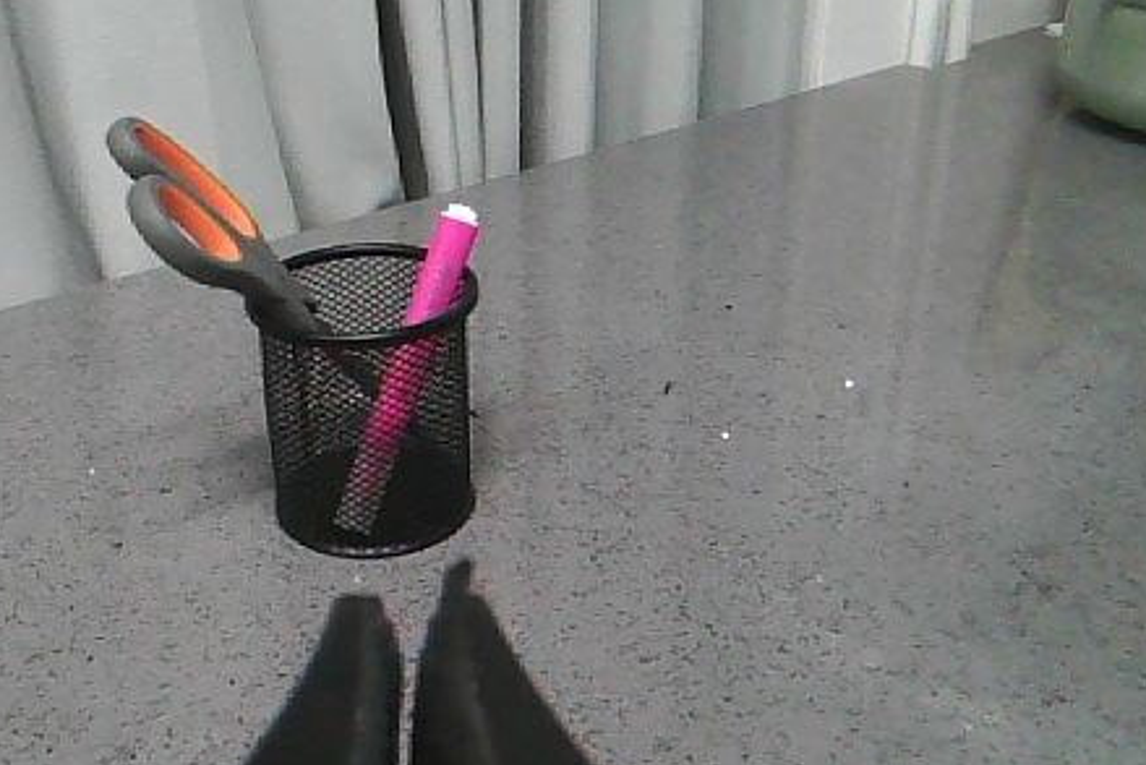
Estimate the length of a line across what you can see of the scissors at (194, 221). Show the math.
Physical size: about 9.9 cm
Edge pixels: (108, 136), (306, 333)
Size in pixels = sqrt((306 - 108)^2 + (333 - 136)^2) = 279 px
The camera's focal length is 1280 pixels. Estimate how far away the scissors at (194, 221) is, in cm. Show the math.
Depth = focal length * physical size / size in pixels = 1280 * 9.9 / 279 = 45.4 cm
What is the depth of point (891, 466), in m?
0.539
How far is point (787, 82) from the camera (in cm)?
107.1
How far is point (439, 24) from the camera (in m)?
0.850
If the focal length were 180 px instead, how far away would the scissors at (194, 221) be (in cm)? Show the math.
Depth = focal length * physical size / size in pixels = 180 * 9.9 / 279 = 6.4 cm
